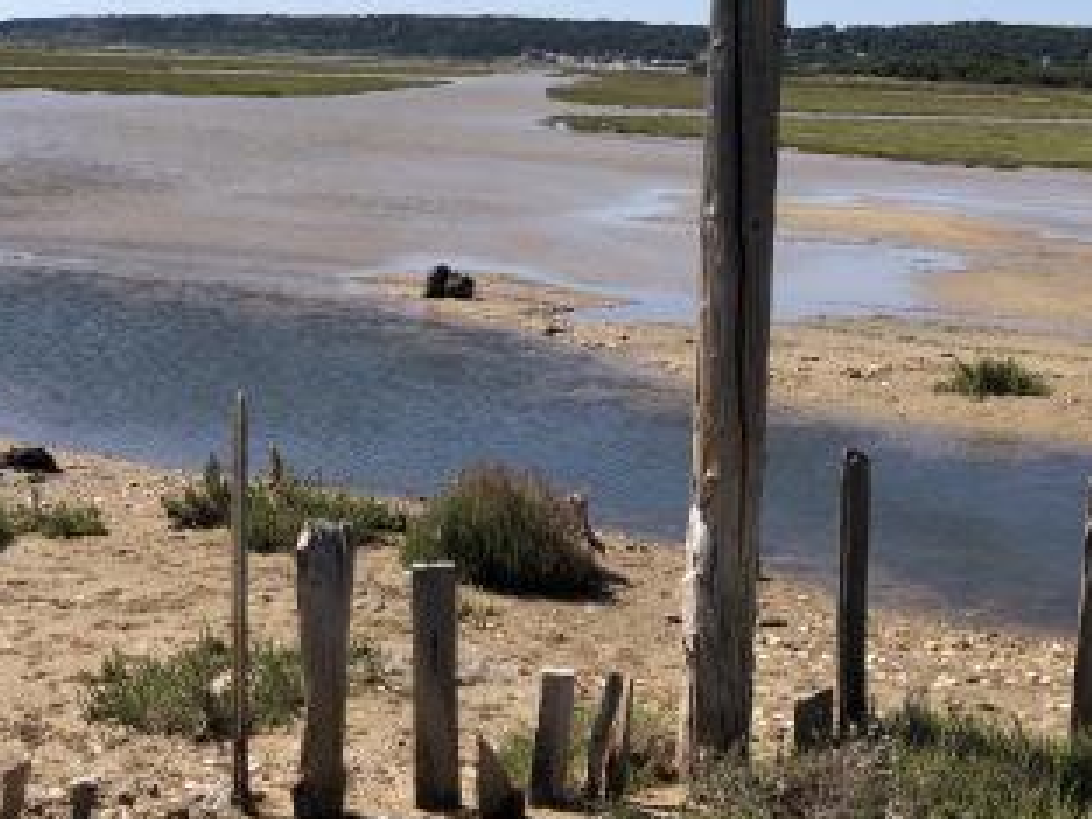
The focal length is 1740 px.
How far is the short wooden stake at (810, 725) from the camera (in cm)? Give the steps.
Edge pixels: (813, 690), (813, 751)
Actual size ≈ 27.6 cm
Size in pixels = 751 - 690 = 61 px
Depth = focal length * actual size / size in pixels = 1740 * 27.6 / 61 = 787.3 cm
